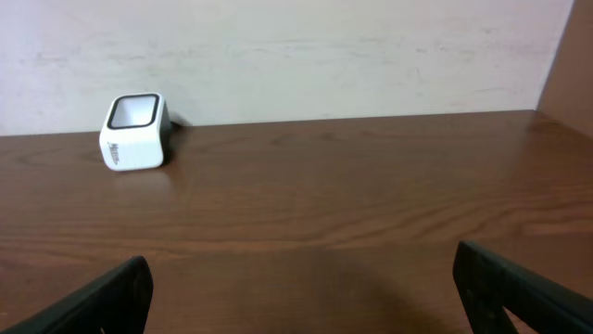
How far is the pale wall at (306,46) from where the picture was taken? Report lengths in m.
0.541m
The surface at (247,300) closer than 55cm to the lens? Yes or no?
yes
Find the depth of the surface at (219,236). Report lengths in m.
0.342m
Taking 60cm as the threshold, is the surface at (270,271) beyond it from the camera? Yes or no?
no
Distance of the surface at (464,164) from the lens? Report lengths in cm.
45.3cm
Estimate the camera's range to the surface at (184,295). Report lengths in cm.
27.7cm
